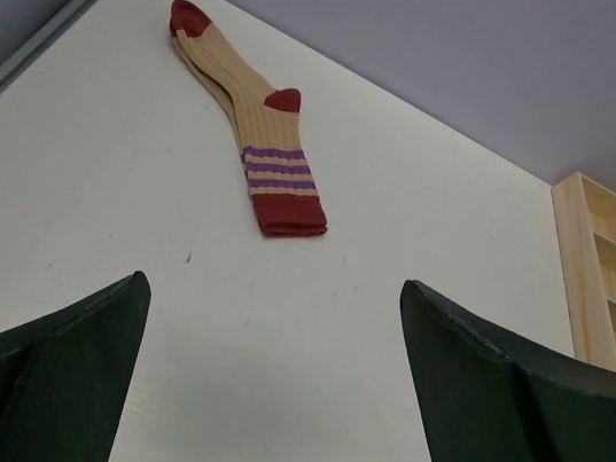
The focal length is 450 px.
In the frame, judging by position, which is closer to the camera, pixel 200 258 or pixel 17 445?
pixel 17 445

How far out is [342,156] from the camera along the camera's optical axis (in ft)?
1.82

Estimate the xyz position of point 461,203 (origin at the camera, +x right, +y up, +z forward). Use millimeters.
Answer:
(206, 37, 610)

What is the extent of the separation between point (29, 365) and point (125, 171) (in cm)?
36.9

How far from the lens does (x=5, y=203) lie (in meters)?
0.36

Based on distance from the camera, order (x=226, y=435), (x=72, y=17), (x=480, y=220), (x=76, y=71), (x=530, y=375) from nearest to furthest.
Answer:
(x=530, y=375), (x=226, y=435), (x=76, y=71), (x=72, y=17), (x=480, y=220)

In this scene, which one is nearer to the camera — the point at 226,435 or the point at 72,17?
the point at 226,435

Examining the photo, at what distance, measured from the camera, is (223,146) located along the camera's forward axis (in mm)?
484

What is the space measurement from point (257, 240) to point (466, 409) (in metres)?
0.36

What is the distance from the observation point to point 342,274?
1.538 feet

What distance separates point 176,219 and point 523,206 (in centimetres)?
50.7

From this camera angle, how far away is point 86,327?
10.2cm

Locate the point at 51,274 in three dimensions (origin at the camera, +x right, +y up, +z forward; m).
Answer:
(-0.205, -0.035, 0.347)

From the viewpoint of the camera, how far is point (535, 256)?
2.046ft

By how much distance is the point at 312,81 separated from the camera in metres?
0.60

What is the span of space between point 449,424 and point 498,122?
0.65 meters

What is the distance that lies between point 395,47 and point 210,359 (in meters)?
0.47

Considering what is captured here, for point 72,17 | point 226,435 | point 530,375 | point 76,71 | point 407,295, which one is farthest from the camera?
point 72,17

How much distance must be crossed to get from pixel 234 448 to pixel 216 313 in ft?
0.36

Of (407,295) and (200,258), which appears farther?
(200,258)

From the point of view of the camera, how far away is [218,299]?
1.306 feet

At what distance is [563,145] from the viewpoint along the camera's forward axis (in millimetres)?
675

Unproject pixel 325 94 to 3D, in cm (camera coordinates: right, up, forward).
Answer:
(2.2, 18.2, 59.9)
